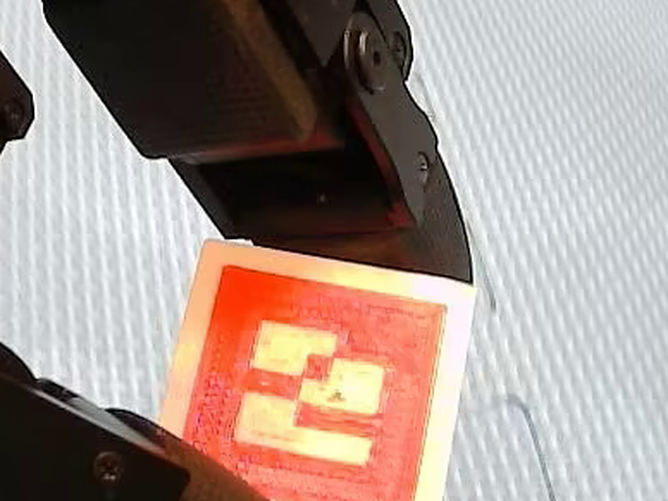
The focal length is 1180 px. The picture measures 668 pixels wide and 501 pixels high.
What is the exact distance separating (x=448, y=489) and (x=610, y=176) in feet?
0.40

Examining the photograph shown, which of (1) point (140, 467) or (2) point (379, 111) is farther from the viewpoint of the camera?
(2) point (379, 111)

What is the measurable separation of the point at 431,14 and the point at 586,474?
0.542 ft

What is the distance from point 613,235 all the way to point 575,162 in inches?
1.08

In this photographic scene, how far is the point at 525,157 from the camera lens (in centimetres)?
31.4

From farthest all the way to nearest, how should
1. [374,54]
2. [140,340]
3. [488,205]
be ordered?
1. [488,205]
2. [140,340]
3. [374,54]

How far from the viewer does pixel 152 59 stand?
11.6 cm

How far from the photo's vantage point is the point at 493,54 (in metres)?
0.35

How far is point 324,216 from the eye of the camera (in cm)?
14.2

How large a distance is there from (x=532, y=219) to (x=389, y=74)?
0.17 metres

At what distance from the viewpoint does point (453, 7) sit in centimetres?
36.0

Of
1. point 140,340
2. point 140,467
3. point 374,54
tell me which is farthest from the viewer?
point 140,340

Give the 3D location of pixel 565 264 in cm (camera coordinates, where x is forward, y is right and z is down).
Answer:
(28.8, 5.8, 0.3)

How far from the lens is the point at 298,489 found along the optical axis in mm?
127

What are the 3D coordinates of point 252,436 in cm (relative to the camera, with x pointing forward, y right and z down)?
(12.9, -0.9, 2.1)

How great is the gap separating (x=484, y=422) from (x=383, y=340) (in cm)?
11.9

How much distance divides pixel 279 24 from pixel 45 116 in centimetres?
17.9

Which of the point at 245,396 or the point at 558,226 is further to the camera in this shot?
the point at 558,226

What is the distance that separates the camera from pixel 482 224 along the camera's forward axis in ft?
0.96

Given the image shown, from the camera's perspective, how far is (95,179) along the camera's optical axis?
27.0 centimetres

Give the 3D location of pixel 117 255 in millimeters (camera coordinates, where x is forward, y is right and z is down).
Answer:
(256, -48, 1)

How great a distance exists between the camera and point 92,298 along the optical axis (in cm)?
24.6

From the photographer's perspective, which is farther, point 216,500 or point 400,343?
point 400,343
